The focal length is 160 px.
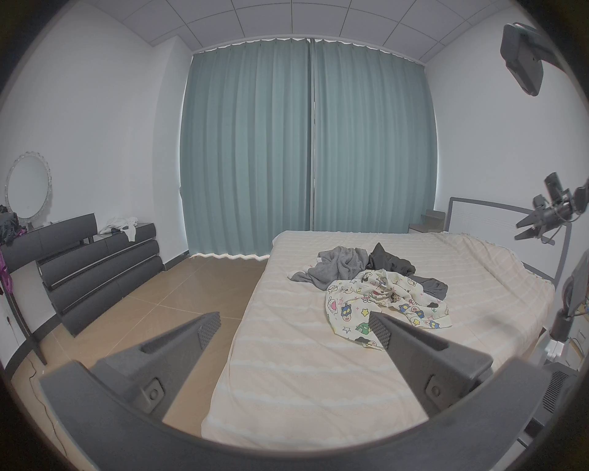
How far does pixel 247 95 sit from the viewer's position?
4.627 ft

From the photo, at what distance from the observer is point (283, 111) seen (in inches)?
57.85

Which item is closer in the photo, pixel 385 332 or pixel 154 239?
pixel 385 332

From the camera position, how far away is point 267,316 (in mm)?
450

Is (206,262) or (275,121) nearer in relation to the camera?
(275,121)

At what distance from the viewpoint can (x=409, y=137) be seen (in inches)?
58.94

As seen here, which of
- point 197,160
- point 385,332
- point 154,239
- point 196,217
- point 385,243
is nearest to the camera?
point 385,332

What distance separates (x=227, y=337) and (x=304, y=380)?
2.477 feet

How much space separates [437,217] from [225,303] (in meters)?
2.47

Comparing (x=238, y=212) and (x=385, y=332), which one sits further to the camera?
(x=238, y=212)

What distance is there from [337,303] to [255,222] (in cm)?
152.7

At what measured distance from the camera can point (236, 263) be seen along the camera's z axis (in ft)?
5.96

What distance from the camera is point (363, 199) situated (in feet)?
5.67

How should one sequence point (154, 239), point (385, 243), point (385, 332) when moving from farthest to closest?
1. point (154, 239)
2. point (385, 243)
3. point (385, 332)

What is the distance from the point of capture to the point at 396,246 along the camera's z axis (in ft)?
3.54

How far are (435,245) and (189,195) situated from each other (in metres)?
2.64

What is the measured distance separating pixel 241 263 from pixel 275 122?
1.65m

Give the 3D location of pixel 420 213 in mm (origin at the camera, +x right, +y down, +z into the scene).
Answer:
(1706, -291, 1781)

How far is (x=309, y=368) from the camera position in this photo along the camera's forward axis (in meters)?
0.28

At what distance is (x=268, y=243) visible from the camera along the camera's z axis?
190.4cm

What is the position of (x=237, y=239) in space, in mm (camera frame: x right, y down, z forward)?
(-692, 55, 1900)

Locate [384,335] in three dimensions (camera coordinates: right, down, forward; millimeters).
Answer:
(52, 58, 75)

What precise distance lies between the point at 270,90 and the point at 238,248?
1932 millimetres
